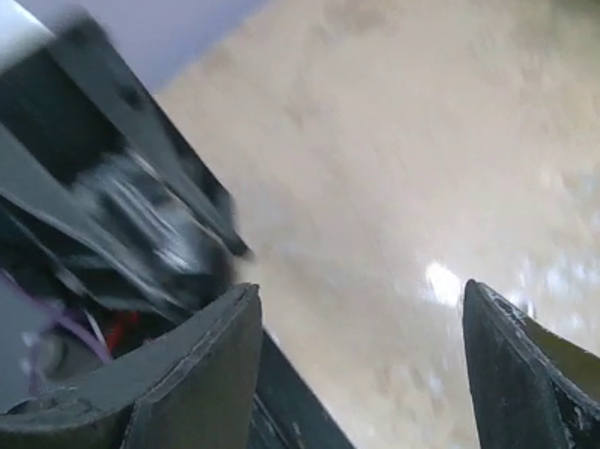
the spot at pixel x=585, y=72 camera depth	19.8 inches
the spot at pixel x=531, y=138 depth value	19.4 inches
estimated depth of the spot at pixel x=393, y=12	26.0 inches
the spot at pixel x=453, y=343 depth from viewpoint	16.9 inches
